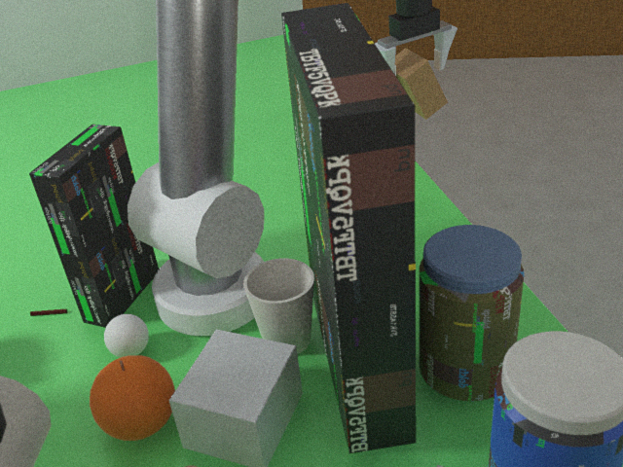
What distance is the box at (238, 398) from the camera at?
roughly 0.55 m
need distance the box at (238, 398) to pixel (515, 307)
roughly 0.23 m
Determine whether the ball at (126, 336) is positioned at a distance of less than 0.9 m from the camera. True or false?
true
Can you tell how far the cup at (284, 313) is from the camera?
roughly 0.63 m
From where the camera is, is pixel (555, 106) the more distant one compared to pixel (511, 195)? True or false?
true
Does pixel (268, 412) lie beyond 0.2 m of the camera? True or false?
true
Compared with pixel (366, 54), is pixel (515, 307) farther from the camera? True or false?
true
